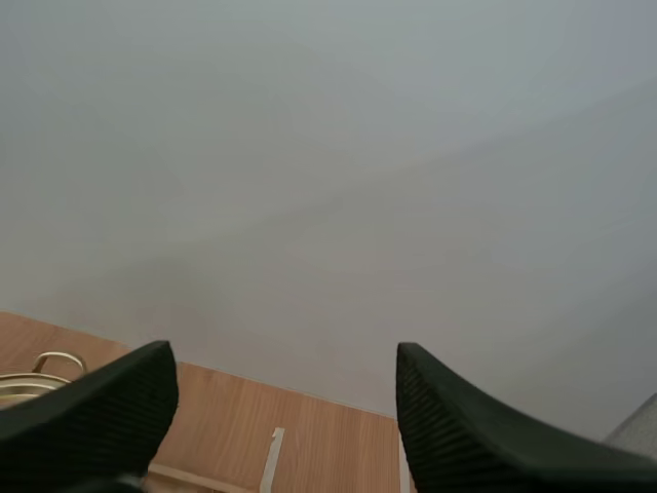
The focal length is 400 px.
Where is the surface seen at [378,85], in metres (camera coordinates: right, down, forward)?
(0.039, -0.135, 0.326)

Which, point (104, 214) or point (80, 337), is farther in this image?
point (80, 337)

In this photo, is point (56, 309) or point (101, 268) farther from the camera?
point (56, 309)

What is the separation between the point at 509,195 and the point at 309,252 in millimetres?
203

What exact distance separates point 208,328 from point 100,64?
0.310 m

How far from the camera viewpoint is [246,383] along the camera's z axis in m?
0.542

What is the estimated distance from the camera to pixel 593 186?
349 mm

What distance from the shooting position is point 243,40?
31.9cm

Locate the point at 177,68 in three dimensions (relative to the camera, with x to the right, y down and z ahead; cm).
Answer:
(-13.1, -15.5, 33.6)

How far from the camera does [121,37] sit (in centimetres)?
32.8

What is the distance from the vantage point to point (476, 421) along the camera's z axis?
70 mm

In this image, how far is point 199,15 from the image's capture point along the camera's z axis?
0.313 m

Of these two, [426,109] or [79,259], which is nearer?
[426,109]

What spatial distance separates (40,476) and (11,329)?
0.590 meters

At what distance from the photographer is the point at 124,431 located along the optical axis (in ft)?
0.290

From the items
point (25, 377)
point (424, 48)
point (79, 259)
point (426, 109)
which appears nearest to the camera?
point (424, 48)

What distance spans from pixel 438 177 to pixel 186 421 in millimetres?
403

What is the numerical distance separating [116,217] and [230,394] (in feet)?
0.866

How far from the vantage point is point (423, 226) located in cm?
39.0

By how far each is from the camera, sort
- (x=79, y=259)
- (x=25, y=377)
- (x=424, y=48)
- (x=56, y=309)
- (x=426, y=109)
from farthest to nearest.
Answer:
(x=56, y=309), (x=79, y=259), (x=25, y=377), (x=426, y=109), (x=424, y=48)

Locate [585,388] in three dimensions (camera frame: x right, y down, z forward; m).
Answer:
(0.313, 0.170, 0.484)

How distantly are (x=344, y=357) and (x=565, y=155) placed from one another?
0.328 m

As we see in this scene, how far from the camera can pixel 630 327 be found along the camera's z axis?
42.6 cm
